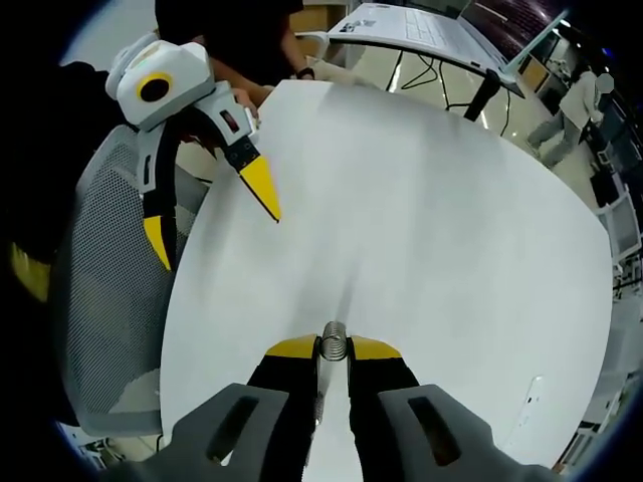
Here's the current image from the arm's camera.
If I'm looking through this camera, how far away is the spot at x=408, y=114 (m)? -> 0.293 m.
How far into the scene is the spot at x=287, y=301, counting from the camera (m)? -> 0.219 m.
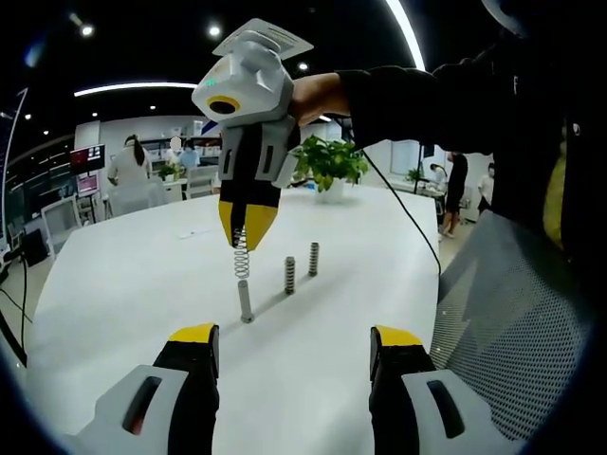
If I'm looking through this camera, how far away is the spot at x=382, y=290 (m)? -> 0.300 m.
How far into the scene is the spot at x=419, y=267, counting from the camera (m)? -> 0.365 m.
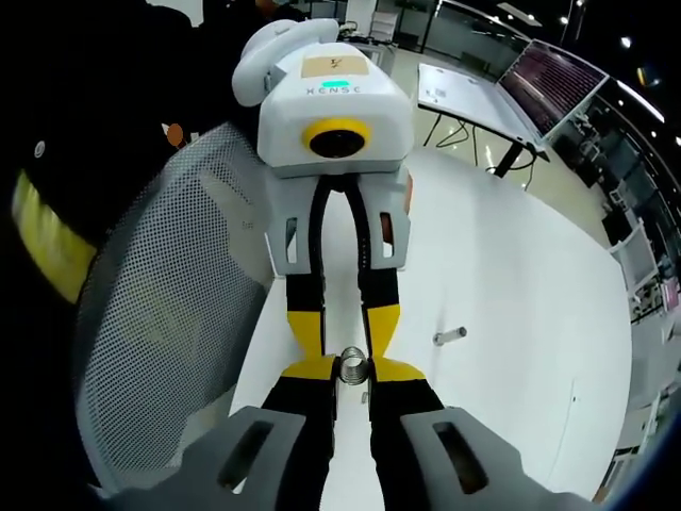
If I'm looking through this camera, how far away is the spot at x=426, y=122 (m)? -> 1.841 m.
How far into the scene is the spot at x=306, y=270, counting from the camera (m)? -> 0.129 m.
